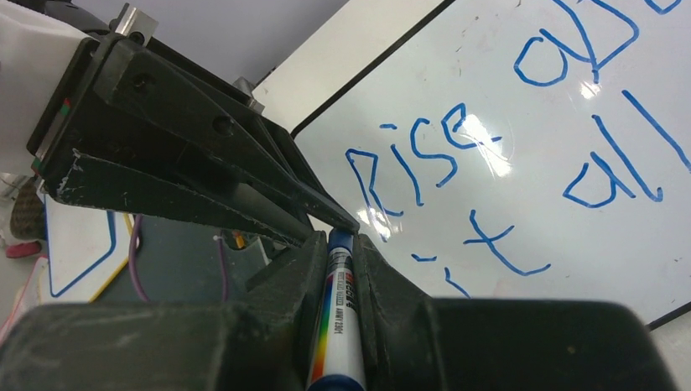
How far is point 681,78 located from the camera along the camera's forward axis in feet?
0.835

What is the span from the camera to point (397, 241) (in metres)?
0.314

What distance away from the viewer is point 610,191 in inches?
10.73

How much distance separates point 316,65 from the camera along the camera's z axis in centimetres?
62.6

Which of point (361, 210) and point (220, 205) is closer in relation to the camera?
point (220, 205)

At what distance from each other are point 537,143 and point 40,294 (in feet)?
3.437

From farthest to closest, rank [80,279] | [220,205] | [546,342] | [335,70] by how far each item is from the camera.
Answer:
[80,279], [335,70], [220,205], [546,342]

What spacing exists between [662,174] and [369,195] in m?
0.219

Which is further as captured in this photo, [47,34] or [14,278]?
[14,278]

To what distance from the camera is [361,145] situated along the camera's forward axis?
310 millimetres

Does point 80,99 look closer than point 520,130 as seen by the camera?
Yes

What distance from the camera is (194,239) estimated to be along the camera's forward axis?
2.055 feet

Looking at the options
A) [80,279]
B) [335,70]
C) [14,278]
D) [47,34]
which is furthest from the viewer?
[14,278]

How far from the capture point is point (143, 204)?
0.150 m

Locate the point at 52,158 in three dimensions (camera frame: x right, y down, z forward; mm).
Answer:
(-107, -14, 131)

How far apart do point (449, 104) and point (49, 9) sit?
0.253 m

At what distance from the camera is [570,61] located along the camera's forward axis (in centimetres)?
26.8

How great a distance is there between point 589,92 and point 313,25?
554 millimetres

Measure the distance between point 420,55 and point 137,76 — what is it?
221 mm

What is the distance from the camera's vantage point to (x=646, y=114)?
26.2cm

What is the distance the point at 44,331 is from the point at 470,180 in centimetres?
29.3

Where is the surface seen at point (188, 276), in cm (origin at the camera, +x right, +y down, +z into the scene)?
(-26.2, 13.5, 60.4)

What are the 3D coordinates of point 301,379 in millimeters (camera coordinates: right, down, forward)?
(-8, 32, 63)
